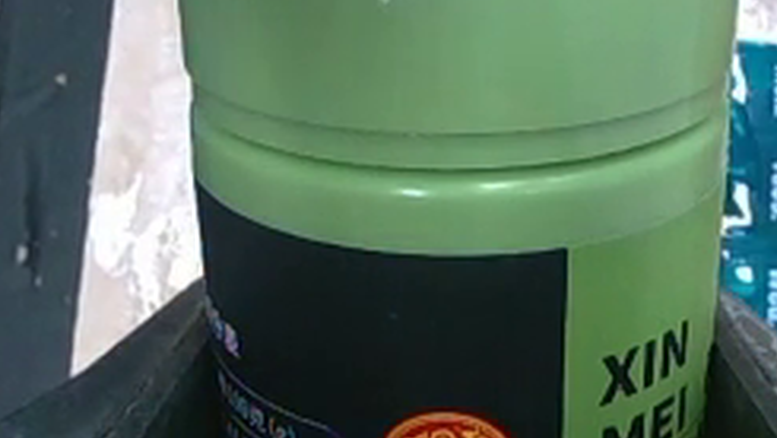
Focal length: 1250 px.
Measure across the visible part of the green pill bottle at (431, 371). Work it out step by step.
True size ≈ 4.4 cm
Opposite edges: (220, 371), (705, 371)
Size in the image = 705 − 220 = 485 px
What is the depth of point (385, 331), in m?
0.098
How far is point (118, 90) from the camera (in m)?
0.362
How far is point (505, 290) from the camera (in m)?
0.097
